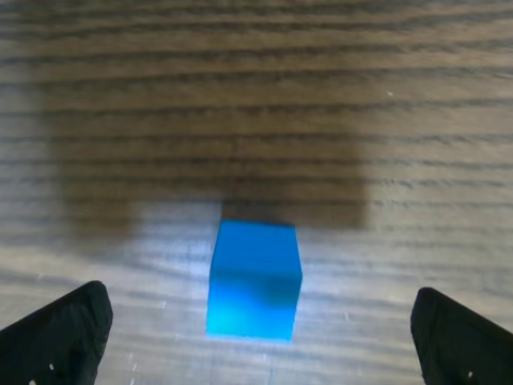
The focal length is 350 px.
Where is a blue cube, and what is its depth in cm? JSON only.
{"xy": [254, 279], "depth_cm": 9.9}
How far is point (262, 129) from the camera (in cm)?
11.0
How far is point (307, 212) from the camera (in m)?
0.121
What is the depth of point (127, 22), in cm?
9.8
